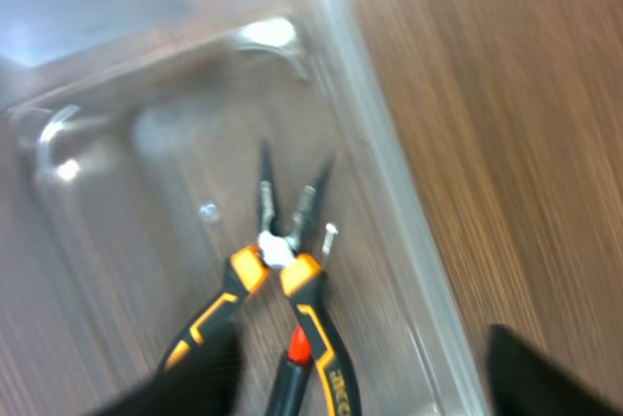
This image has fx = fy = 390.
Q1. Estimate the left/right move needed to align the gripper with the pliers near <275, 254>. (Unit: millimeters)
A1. Left 44 millimeters

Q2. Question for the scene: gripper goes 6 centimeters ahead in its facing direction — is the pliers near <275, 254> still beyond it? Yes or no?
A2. Yes

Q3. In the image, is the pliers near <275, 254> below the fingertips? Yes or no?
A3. No

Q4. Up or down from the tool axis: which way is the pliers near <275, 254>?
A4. Down

